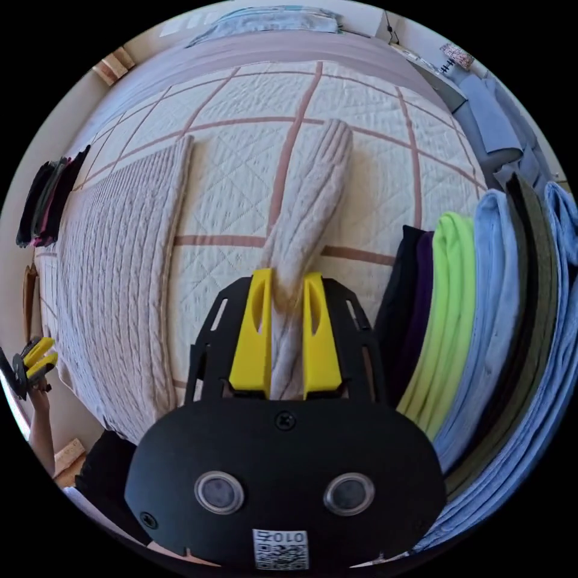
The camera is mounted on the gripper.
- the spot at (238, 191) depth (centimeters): 14.5
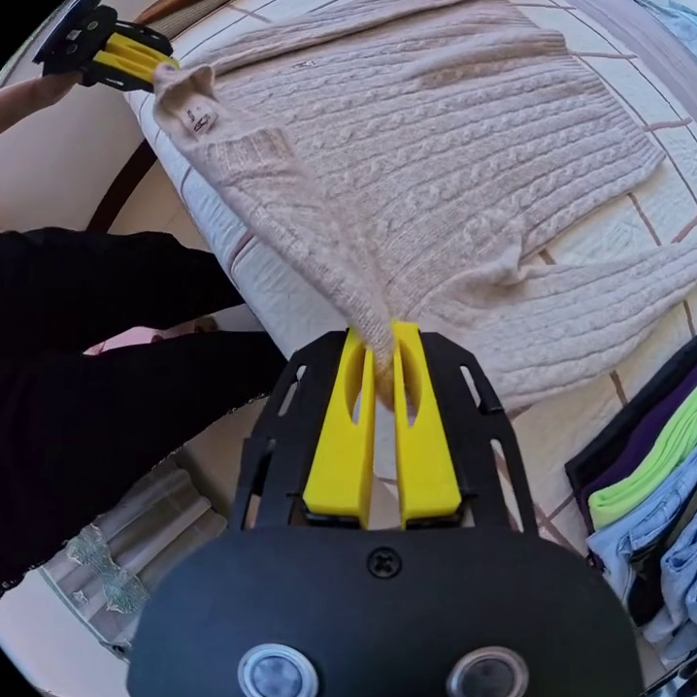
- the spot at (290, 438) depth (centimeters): 7.6
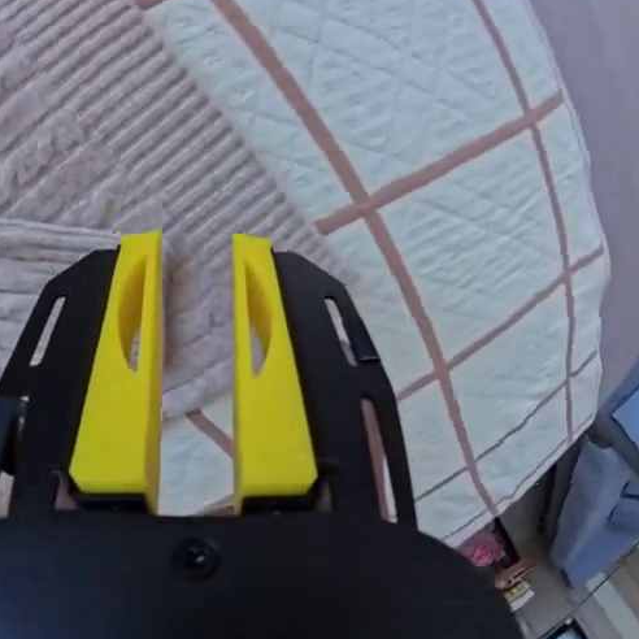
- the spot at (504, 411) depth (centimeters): 36.8
